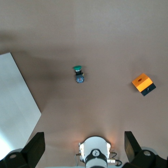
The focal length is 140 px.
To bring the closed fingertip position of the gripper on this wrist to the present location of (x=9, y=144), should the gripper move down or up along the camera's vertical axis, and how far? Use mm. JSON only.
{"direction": "down", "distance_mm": 150}

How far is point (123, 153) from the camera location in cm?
85.7

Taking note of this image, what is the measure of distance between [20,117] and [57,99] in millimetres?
202

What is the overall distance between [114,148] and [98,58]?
58.4cm

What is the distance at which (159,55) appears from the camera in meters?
0.623

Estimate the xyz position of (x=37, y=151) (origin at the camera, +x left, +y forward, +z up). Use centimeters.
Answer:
(4.5, 13.3, -6.5)

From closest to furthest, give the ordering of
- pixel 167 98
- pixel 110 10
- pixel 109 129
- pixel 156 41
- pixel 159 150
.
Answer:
pixel 110 10, pixel 156 41, pixel 167 98, pixel 109 129, pixel 159 150

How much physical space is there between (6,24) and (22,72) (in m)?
0.216

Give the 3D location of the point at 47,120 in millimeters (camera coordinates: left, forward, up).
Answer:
(208, 779, -207)

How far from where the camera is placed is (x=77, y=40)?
0.615 metres

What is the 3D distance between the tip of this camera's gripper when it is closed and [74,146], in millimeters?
759

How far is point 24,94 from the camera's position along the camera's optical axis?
65.1 centimetres

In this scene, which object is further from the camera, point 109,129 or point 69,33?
point 109,129

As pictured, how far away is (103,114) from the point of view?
75.4cm

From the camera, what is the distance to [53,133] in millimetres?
813

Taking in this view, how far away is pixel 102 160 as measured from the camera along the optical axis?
0.675 m

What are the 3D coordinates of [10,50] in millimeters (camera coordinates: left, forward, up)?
(337, 642, 153)

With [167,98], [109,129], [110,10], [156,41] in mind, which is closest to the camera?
[110,10]

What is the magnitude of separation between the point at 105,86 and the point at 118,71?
0.101 metres

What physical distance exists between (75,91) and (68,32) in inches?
11.20

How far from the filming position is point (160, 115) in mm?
746

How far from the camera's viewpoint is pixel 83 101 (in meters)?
0.728

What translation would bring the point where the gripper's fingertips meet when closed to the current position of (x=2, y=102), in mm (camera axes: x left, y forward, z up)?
(295, 342, -6)

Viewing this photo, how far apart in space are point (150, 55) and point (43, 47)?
502 mm

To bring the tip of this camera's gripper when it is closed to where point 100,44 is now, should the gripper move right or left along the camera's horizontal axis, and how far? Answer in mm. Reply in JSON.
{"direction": "right", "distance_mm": 76}

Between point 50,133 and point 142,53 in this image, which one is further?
point 50,133

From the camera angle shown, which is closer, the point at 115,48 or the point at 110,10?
the point at 110,10
